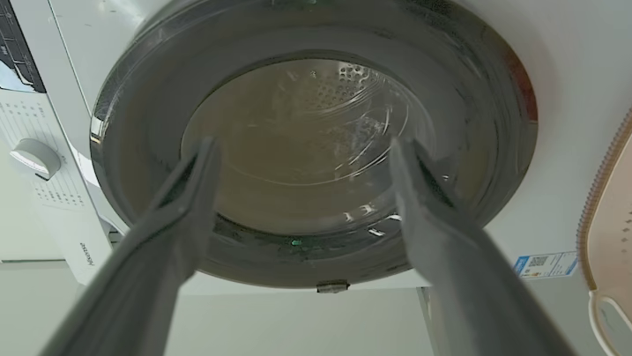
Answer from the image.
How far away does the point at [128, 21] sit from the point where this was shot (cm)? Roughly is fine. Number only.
40

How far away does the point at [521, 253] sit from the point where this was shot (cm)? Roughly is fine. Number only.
72

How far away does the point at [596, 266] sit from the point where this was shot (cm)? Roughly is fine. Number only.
56

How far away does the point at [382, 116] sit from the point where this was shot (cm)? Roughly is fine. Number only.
57

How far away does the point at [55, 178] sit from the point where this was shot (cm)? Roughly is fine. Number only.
55

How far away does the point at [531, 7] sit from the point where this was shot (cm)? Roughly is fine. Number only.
42

